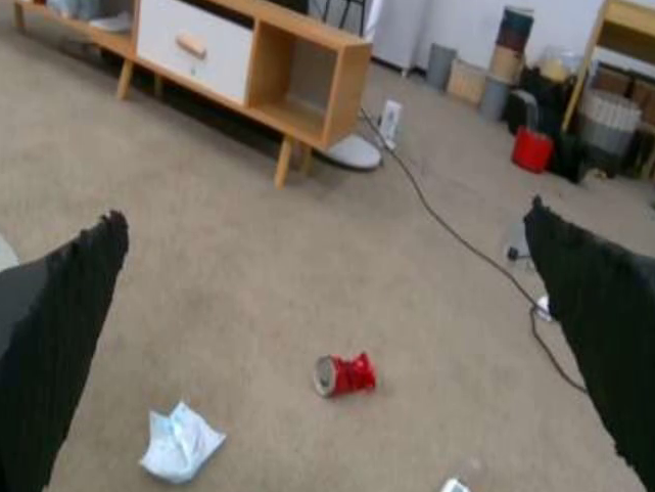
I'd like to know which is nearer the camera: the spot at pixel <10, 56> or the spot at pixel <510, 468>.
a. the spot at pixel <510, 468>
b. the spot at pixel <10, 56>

a

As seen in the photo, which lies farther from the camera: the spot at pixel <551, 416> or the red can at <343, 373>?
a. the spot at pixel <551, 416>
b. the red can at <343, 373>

a

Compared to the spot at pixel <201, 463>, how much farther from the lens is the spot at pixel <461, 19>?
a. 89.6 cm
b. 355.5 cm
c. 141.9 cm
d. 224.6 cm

b

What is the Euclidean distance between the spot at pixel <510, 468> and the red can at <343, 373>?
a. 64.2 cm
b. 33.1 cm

b

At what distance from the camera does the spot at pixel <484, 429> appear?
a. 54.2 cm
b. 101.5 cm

b

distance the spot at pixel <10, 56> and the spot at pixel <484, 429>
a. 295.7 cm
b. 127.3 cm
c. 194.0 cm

c

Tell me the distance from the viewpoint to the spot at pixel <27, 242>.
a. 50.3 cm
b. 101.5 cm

b

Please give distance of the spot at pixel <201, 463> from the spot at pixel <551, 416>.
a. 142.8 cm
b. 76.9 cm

b

